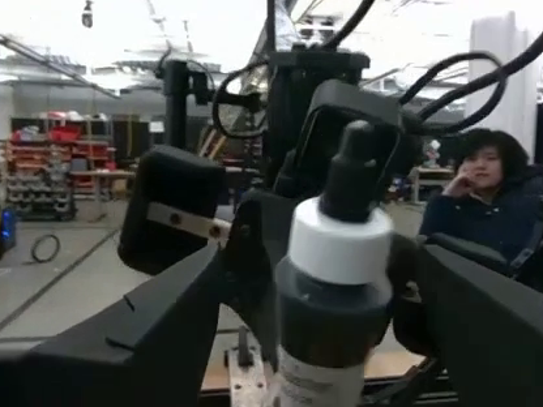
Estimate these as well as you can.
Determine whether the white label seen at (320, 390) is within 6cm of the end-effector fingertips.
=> Yes
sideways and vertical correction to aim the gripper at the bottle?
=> 0.2cm right, 0.5cm down
